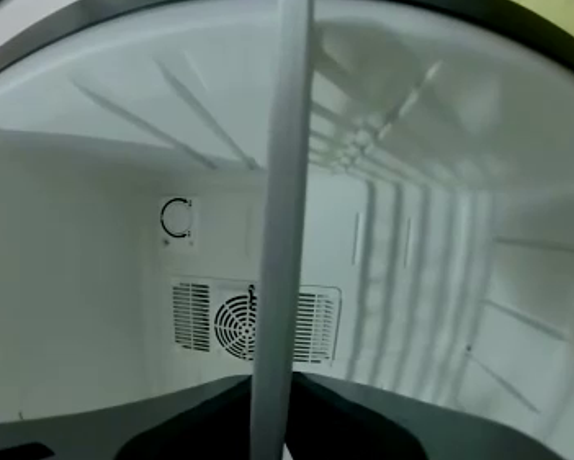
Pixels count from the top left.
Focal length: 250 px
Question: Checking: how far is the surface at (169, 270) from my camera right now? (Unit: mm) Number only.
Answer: 277

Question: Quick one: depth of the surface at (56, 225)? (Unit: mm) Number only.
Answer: 157

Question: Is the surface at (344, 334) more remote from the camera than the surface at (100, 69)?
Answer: yep

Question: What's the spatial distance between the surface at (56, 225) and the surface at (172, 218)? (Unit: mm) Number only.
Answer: 129

